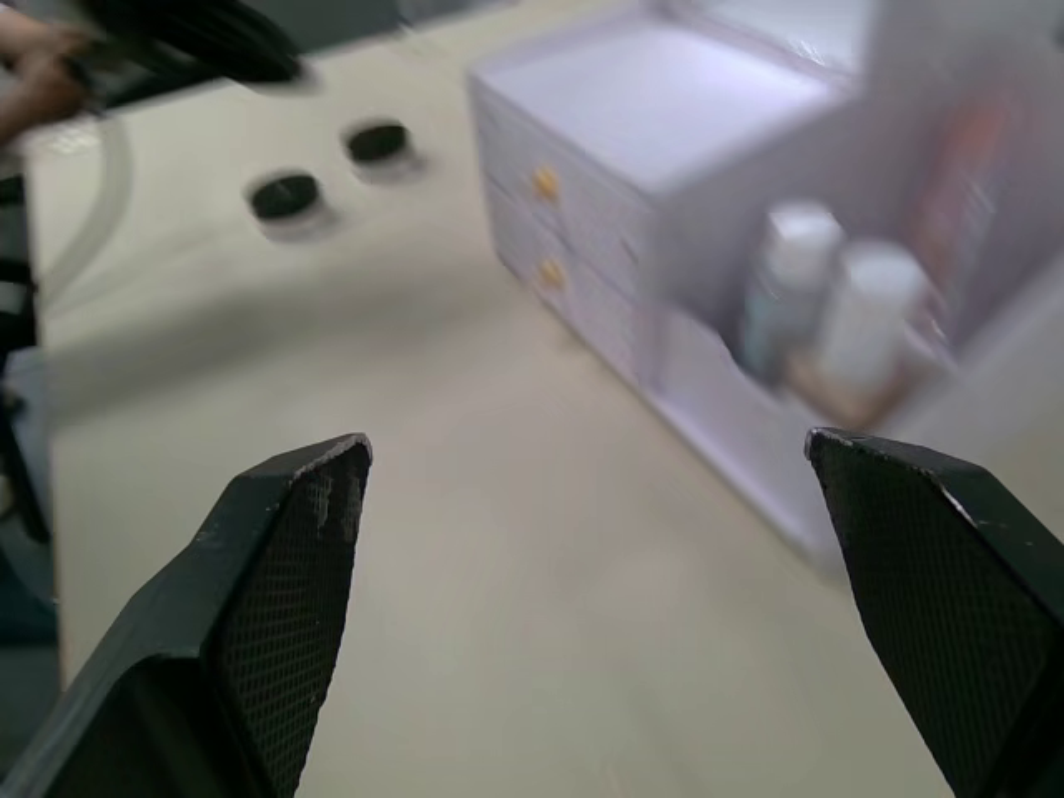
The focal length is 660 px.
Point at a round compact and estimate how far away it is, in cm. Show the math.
Pixel: (378, 145)
Endpoints: (371, 122), (391, 182)
Apparent span = √((391 - 371)² + (182 - 122)²) = 63 px
Physical span ≈ 5.5 cm
Depth = focal length × physical span / apparent span = 660 × 5.5 / 63 = 57.6 cm
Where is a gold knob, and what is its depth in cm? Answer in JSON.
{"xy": [544, 182], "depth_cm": 33.1}
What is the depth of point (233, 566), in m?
0.061
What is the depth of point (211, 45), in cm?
29.8
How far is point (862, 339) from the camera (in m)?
0.228
